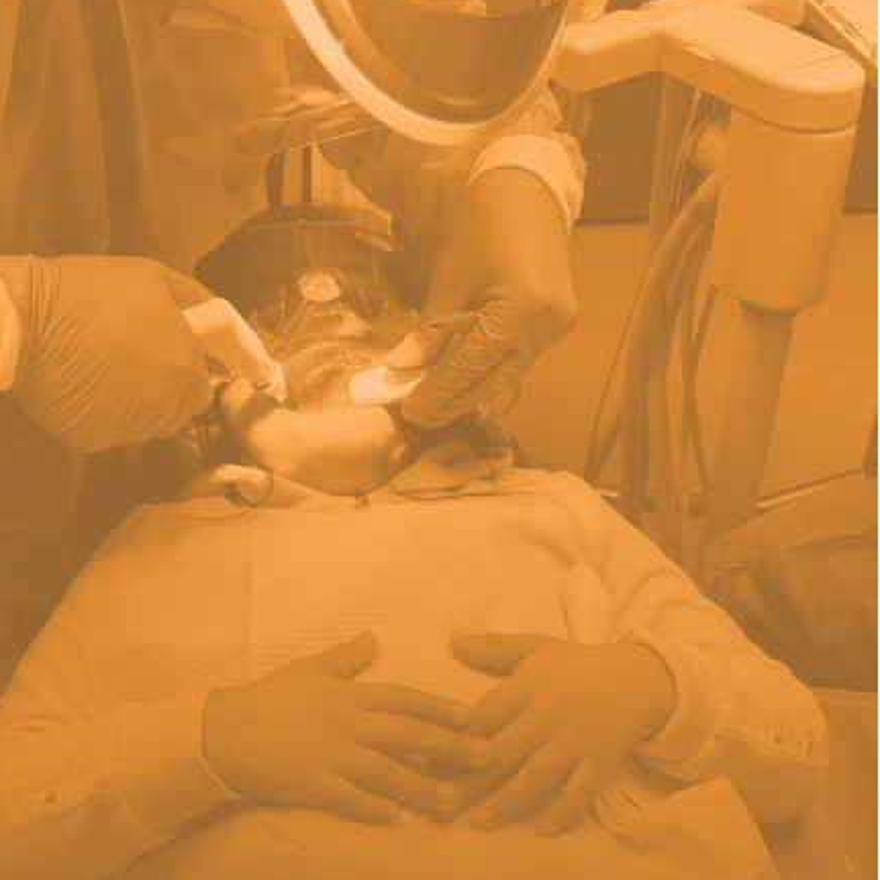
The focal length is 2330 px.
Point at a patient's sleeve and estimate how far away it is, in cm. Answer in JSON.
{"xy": [709, 678], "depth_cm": 155.5}
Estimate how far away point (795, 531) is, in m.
1.708
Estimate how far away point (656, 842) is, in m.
1.509
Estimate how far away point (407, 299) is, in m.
1.830
